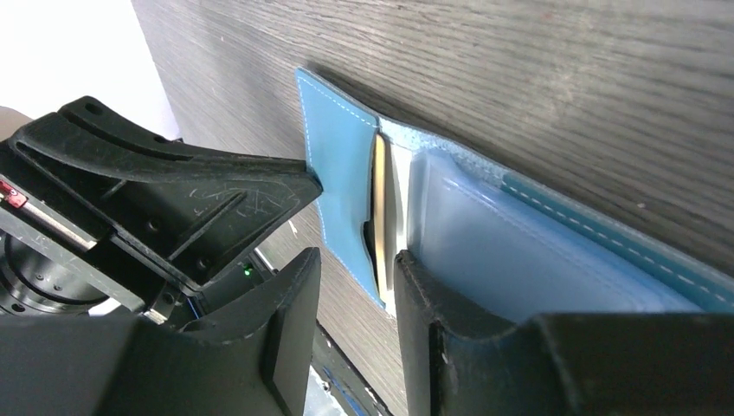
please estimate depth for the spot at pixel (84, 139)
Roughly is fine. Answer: About 0.16 m from the camera.
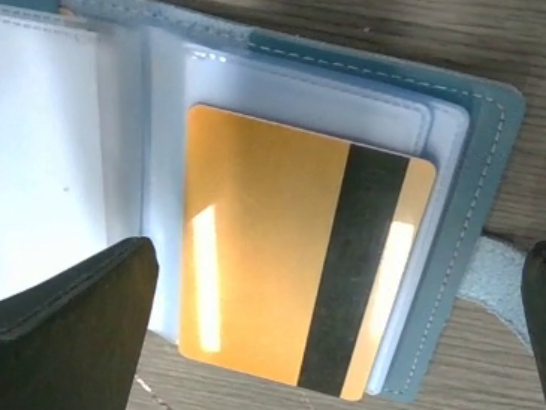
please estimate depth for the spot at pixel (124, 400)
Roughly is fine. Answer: About 0.14 m from the camera.
